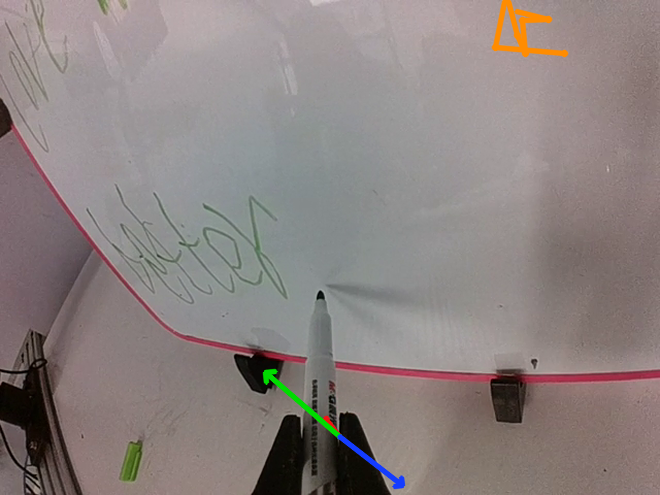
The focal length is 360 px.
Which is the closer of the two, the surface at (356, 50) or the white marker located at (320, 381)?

surface at (356, 50)

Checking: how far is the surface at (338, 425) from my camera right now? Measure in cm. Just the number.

9.3

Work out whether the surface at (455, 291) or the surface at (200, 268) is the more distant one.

surface at (200, 268)

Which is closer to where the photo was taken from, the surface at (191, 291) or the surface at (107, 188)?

surface at (107, 188)

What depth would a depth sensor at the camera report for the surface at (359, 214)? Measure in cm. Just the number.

11.7

